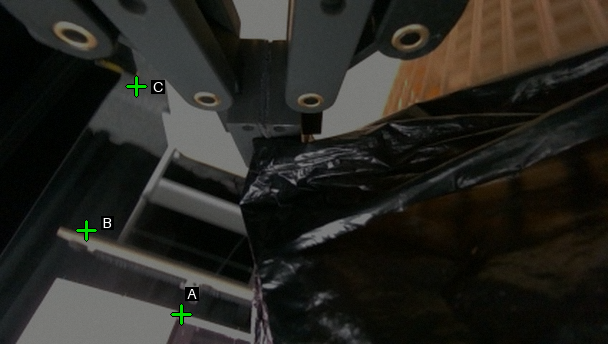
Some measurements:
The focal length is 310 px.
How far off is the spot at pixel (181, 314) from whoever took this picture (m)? 1.61 m
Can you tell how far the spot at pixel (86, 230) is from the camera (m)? 1.74 m
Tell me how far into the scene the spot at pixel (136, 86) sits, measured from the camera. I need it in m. 1.48 m
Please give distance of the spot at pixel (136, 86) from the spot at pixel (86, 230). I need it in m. 0.89 m
